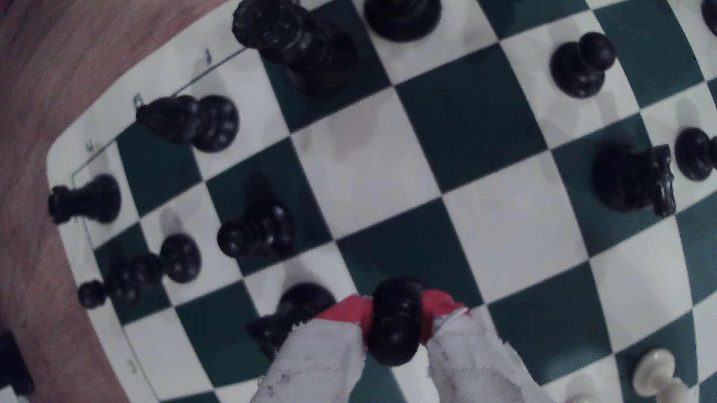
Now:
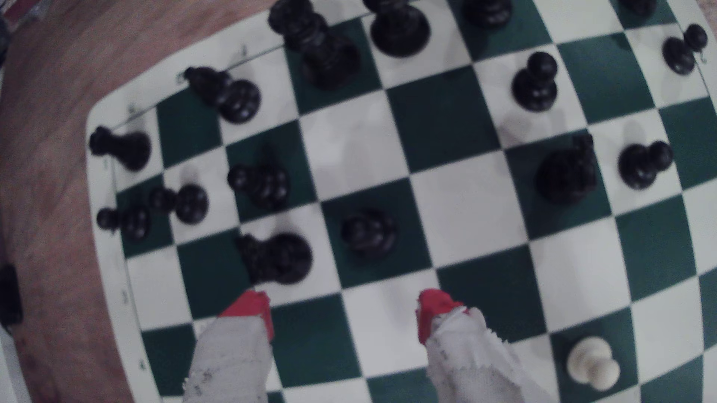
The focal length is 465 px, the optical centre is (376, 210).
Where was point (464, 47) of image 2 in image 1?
[486, 21]
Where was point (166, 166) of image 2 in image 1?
[141, 213]
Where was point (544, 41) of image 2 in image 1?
[580, 8]
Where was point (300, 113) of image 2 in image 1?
[291, 129]
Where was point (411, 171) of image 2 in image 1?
[443, 190]
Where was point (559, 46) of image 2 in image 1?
[596, 12]
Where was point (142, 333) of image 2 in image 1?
[161, 401]
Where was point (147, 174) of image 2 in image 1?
[122, 225]
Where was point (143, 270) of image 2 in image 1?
[144, 335]
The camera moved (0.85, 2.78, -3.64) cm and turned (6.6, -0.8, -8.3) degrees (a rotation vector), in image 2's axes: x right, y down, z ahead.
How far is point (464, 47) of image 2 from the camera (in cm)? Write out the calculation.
Same point in image 1: (486, 21)
Lens distortion: too large to triangulate
Depth by eye ≈ 17.5 cm
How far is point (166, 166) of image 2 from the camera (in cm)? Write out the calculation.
Same point in image 1: (141, 213)
Lens distortion: too large to triangulate
Depth by eye ≈ 20.1 cm
